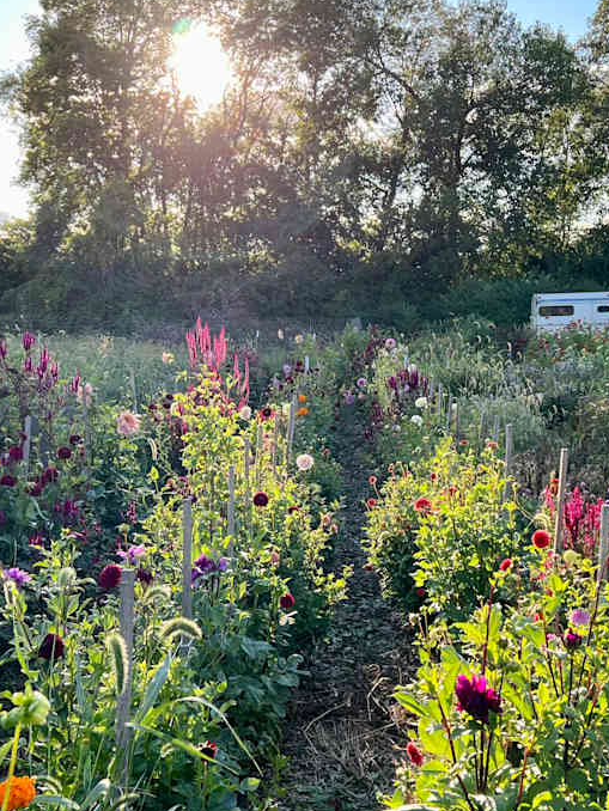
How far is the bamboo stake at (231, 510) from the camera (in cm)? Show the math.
Endpoints: (231, 465), (232, 556)
Real size ≈ 35.3 cm
Apparent size = sqrt((232 - 231)^2 + (556 - 465)^2) = 91 px
Focal length ≈ 840 px
Depth = focal length * real size / apparent size = 840 * 35.3 / 91 = 325.8 cm
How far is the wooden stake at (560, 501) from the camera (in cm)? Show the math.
Endpoints: (563, 447), (556, 554)
Real size ≈ 39.0 cm
Apparent size = sqrt((563 - 556)^2 + (554 - 447)^2) = 107 px
Depth = focal length * real size / apparent size = 840 * 39.0 / 107 = 306.2 cm
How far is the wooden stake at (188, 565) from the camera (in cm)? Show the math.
Endpoints: (187, 497), (187, 618)
Real size ≈ 36.6 cm
Apparent size = 618 - 497 = 121 px
Depth = focal length * real size / apparent size = 840 * 36.6 / 121 = 254.1 cm
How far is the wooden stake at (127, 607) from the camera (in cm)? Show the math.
Endpoints: (127, 566), (126, 660)
Real size ≈ 20.3 cm
Apparent size = sqrt((127 - 126)^2 + (660 - 566)^2) = 94 px
Depth = focal length * real size / apparent size = 840 * 20.3 / 94 = 181.4 cm
